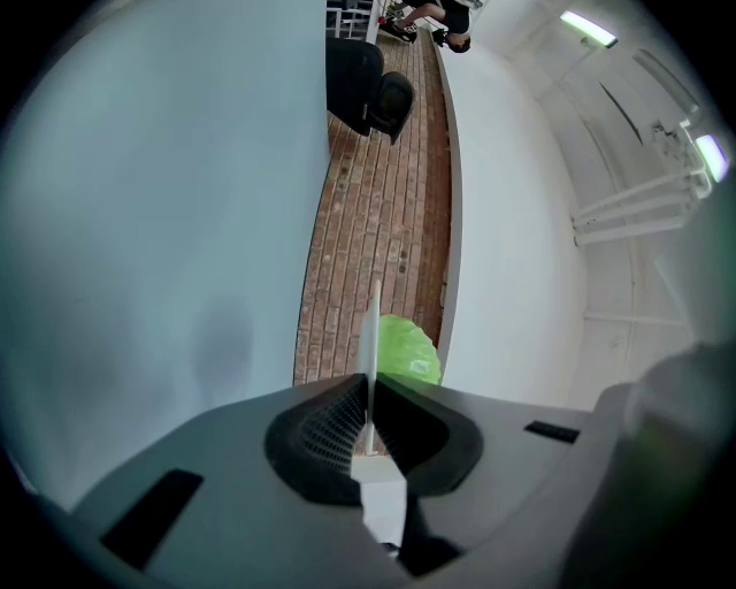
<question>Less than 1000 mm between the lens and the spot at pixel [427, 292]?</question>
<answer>Yes.</answer>
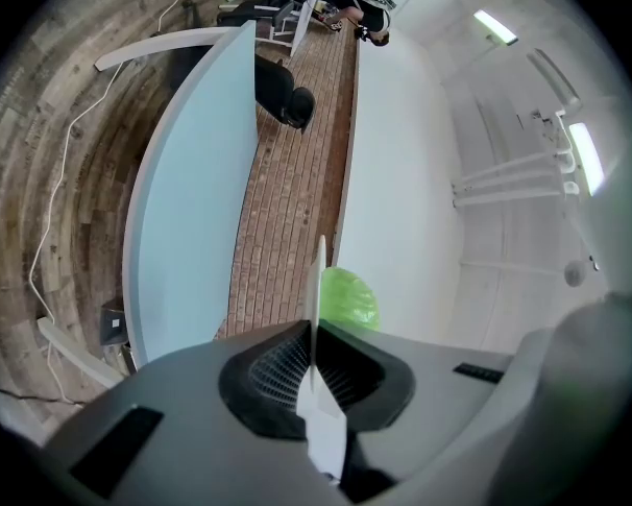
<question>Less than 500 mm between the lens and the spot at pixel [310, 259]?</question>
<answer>No.</answer>
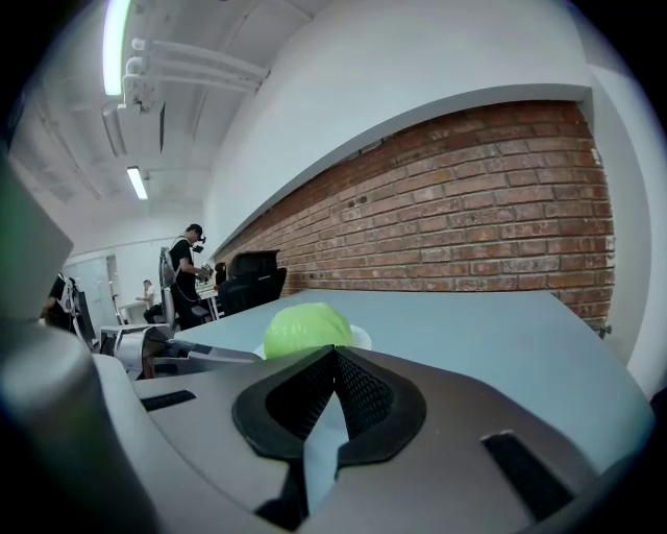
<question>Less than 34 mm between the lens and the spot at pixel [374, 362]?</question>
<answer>No.</answer>
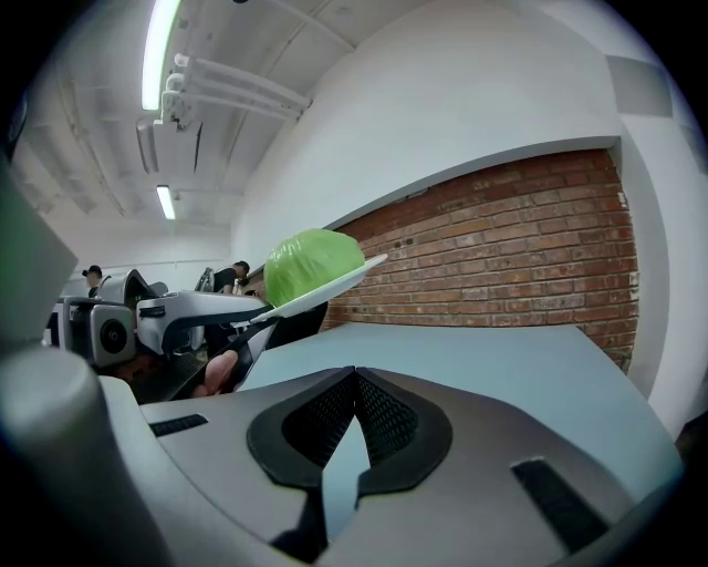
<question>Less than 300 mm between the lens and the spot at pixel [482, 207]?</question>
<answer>No.</answer>
